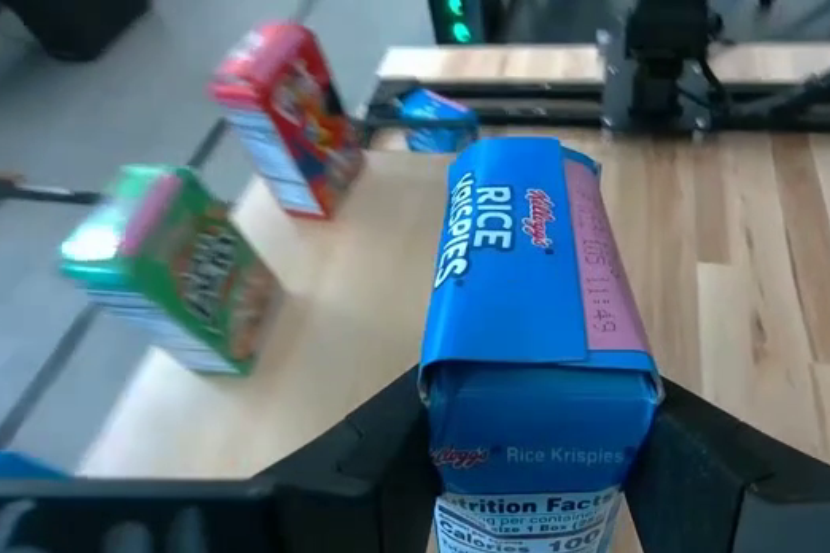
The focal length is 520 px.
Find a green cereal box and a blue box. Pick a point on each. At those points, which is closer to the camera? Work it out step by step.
Green cereal box: pixel (166, 264), depth ≈ 27.0 cm
Blue box: pixel (423, 104), depth ≈ 52.3 cm
Compare the depths: 27.0 < 52.3
Closer: green cereal box
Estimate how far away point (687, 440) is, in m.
0.070
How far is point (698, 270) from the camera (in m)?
0.519
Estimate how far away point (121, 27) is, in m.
2.839
